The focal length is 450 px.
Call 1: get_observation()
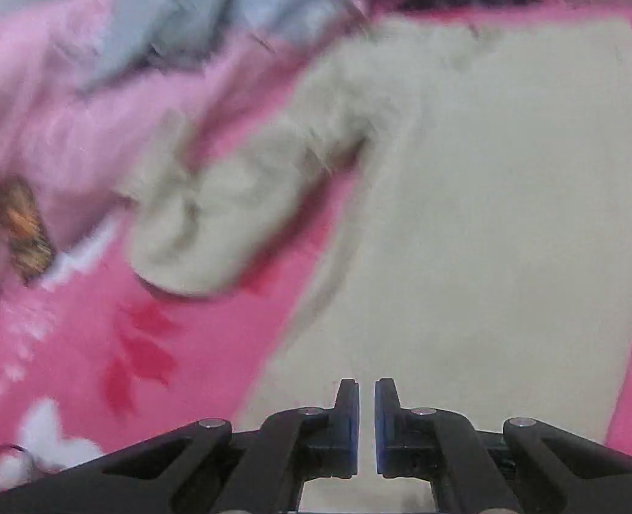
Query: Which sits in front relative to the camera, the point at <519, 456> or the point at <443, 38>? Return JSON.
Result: {"result": "point at <519, 456>"}
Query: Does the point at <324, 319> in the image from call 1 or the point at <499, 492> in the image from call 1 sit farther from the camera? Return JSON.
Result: {"result": "point at <324, 319> in the image from call 1"}
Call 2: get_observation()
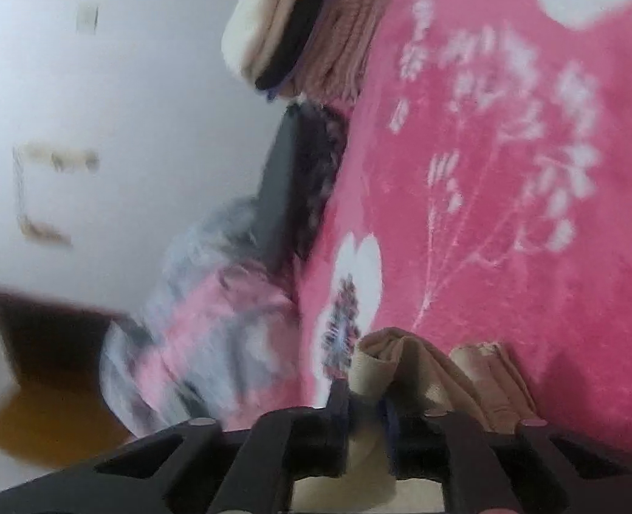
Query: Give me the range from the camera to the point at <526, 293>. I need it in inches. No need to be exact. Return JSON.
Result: {"result_in": 7}
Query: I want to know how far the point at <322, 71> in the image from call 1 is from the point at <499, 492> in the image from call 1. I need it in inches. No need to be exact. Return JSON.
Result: {"result_in": 24}
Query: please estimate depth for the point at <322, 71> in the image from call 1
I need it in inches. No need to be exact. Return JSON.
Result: {"result_in": 23}
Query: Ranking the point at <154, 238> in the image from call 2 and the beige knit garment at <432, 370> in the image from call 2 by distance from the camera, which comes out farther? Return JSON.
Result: {"result": "point at <154, 238> in the image from call 2"}
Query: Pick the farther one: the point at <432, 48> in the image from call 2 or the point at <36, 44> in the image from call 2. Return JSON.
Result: {"result": "point at <36, 44> in the image from call 2"}
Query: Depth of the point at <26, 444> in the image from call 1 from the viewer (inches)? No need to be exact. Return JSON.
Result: {"result_in": 15}
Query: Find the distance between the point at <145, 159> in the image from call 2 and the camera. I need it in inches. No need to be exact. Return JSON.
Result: {"result_in": 69}
